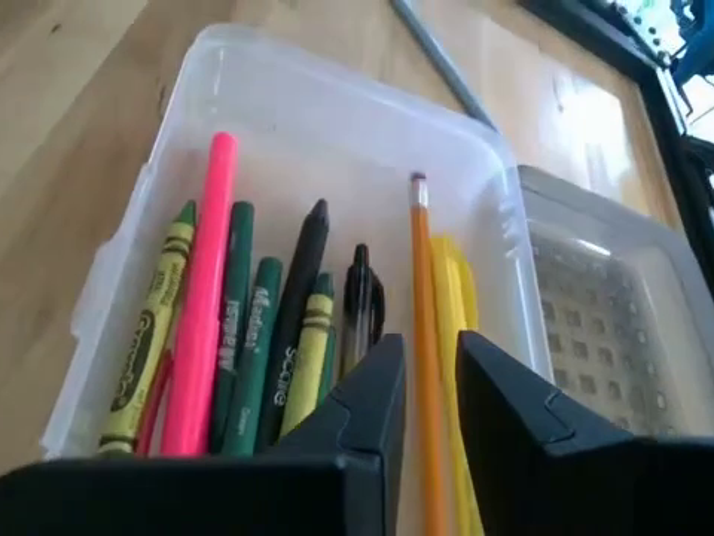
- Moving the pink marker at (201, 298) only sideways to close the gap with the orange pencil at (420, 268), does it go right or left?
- right
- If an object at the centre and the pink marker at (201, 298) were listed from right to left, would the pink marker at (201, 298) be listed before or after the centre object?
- after
